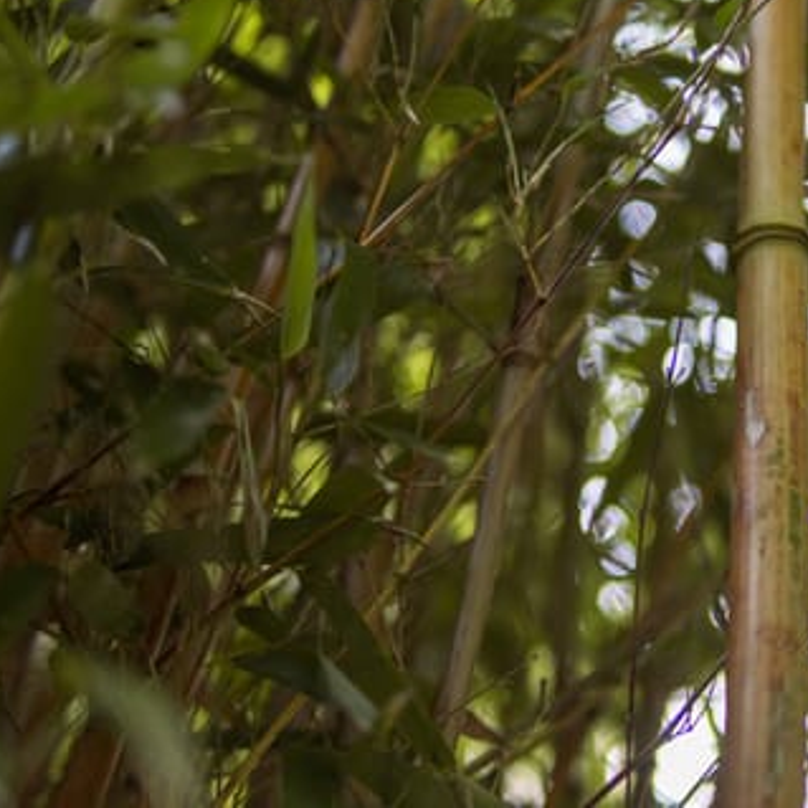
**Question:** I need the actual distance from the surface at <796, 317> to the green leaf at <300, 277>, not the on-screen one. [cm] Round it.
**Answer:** Approximately 29 cm.

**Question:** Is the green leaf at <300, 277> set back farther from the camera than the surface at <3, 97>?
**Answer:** Yes

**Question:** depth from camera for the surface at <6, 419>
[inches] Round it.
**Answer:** Looks like 40 in.

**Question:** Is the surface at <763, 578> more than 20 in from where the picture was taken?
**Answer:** Yes

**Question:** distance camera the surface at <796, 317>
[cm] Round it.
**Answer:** 133 cm.

